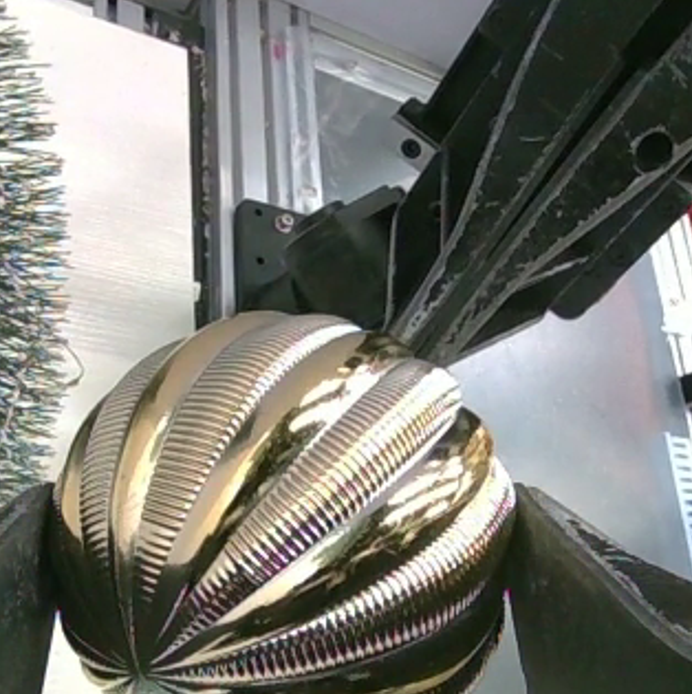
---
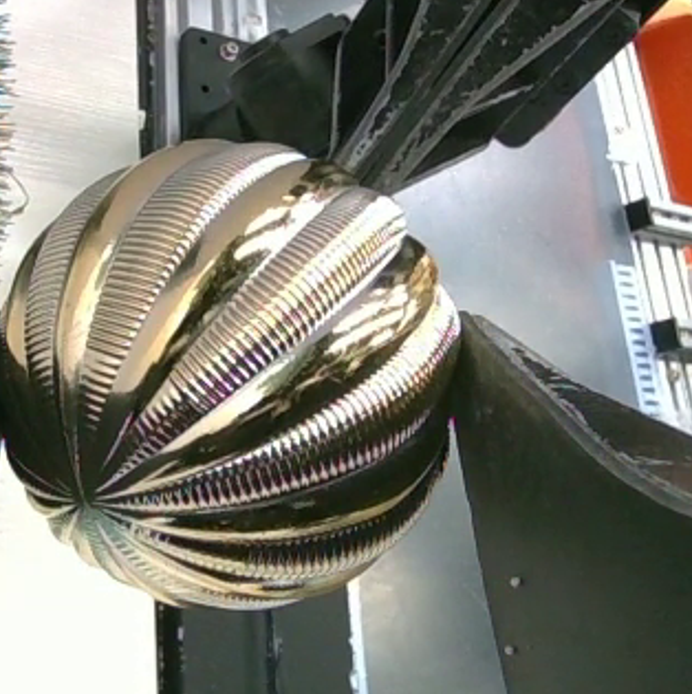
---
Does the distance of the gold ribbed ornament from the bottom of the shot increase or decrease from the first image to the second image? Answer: increase
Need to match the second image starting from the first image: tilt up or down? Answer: down
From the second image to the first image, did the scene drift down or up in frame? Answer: down
